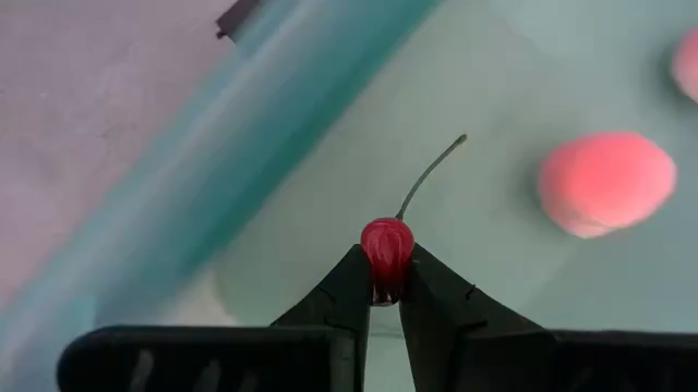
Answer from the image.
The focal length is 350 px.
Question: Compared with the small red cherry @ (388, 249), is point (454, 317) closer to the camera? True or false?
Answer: True.

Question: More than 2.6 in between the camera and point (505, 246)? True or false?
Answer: True.

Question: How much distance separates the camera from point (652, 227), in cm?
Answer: Measured from the camera, point (652, 227) is 12.2 cm away.

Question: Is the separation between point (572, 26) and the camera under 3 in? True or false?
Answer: False.

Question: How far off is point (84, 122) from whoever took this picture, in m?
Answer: From the lens, point (84, 122) is about 0.139 m away.

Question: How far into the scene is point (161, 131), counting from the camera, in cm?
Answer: Along the camera's viewing axis, point (161, 131) is 13.5 cm out.

